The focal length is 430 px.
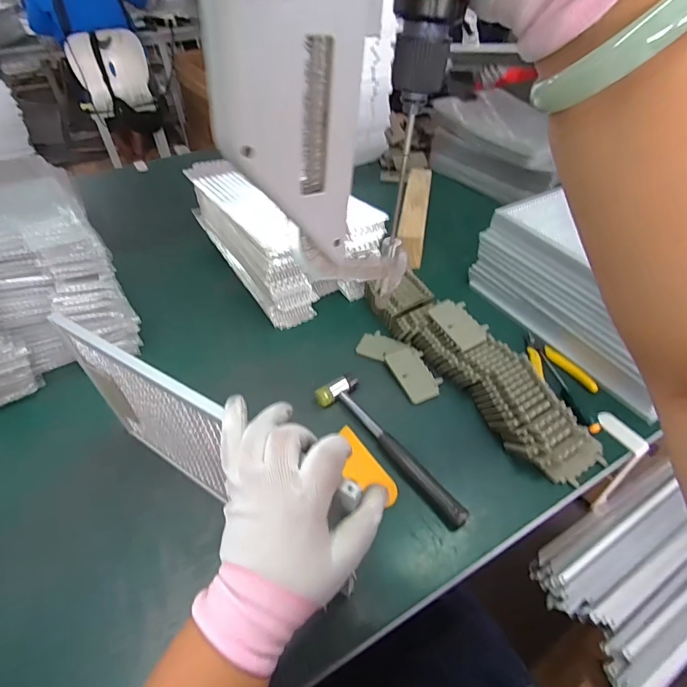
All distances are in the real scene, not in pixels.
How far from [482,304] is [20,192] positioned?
69.4 cm

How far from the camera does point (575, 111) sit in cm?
19.6

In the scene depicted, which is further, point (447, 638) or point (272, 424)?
point (447, 638)

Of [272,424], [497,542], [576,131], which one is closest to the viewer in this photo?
[576,131]

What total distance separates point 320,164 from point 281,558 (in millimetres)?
228

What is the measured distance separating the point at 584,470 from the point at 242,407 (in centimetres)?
42.0

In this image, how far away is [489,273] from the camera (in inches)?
27.78

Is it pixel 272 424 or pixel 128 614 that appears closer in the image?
pixel 272 424

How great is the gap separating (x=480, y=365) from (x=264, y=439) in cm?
36.4

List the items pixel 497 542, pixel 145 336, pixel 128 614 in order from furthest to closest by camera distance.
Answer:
1. pixel 145 336
2. pixel 497 542
3. pixel 128 614

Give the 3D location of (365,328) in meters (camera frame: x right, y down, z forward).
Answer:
(0.035, -0.024, 0.676)

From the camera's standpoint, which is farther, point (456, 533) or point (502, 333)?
point (502, 333)

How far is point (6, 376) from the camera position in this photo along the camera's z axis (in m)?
0.55

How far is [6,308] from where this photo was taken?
0.53 m

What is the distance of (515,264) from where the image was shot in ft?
2.17

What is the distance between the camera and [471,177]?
100.7 cm

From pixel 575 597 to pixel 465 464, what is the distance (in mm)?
232

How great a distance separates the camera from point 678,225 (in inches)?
7.79

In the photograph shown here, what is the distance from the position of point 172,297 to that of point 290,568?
63.2 centimetres

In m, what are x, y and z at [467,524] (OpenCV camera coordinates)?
(0.135, 0.198, 0.467)

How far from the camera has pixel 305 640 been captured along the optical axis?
0.40 meters

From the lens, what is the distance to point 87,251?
1.723 ft

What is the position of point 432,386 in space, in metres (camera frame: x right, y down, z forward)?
(0.122, 0.059, 0.584)
